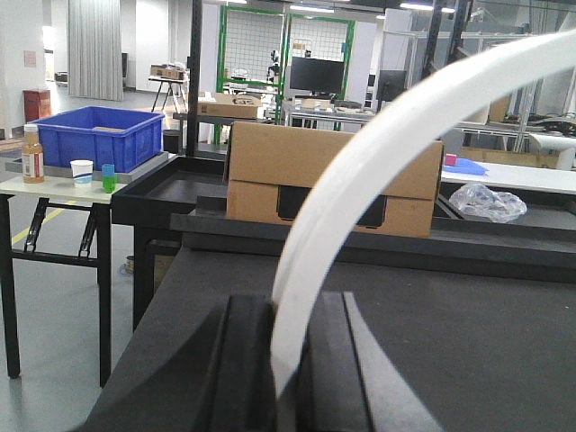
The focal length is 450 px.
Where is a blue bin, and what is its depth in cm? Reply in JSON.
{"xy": [94, 134], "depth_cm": 146.0}
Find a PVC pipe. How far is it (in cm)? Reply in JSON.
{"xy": [360, 171], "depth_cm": 8.2}
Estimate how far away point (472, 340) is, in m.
0.760
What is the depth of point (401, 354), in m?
0.703
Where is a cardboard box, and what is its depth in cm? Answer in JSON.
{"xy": [288, 157], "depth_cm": 95.5}
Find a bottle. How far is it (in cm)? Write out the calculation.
Pixel: (33, 156)
Edges: (32, 123), (32, 183)
Size in the image = 183 - 123 = 60 px
True size: about 18.4 cm
Distance from the camera = focal length * true size / size in the image = 450 * 18.4 / 60 = 138.0 cm
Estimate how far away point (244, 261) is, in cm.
96.0
